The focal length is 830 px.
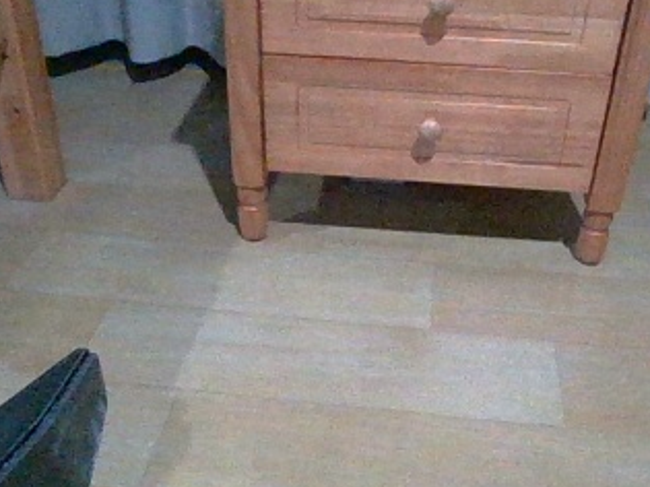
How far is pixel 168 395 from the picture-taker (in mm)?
795

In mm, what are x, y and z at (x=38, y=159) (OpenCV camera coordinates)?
(-358, -105, 1041)

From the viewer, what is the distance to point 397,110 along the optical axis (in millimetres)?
891

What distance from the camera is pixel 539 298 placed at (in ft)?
3.052

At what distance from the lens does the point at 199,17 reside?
1291 millimetres

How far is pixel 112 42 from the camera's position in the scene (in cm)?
146.0

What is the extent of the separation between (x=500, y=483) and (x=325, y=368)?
0.212m

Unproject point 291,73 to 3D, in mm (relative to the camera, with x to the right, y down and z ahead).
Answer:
(-35, -183, 882)

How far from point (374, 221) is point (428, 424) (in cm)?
35.5

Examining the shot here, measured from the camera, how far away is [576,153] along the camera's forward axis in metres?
0.890

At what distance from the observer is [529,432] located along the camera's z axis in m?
0.757

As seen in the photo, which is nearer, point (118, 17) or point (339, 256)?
point (339, 256)

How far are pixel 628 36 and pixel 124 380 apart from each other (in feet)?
1.978

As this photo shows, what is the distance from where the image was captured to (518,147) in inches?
35.30

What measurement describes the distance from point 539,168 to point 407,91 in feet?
0.563

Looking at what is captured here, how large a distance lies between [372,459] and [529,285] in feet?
1.063

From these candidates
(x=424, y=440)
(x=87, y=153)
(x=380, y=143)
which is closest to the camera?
(x=424, y=440)

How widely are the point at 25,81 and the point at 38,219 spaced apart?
17.5cm

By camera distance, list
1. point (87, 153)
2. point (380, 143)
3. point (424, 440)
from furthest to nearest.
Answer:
point (87, 153) → point (380, 143) → point (424, 440)

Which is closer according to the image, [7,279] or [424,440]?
[424,440]

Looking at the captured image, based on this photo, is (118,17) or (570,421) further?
(118,17)

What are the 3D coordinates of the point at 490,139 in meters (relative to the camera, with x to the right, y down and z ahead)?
(0.182, -0.115, 0.895)

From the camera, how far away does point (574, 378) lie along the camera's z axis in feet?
2.686
